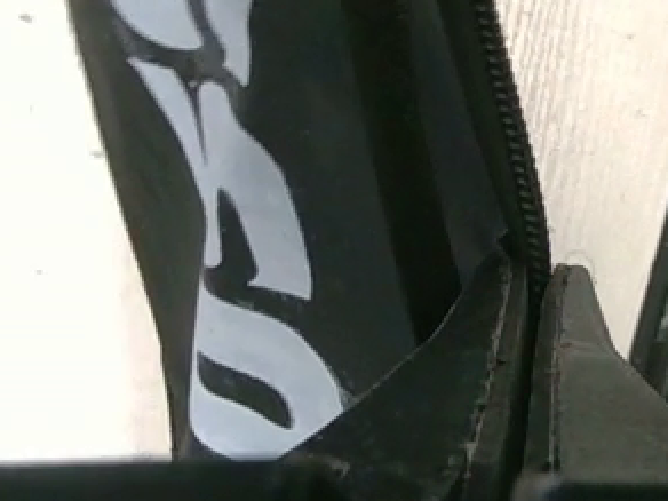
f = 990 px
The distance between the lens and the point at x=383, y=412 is 9.2 centimetres.
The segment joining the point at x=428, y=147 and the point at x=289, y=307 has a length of 5.2 centimetres.
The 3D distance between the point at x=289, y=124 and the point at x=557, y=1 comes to 15.7 centimetres.
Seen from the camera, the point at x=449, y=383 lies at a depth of 9.8 centimetres.
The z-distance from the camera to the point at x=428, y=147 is 13.5 centimetres.
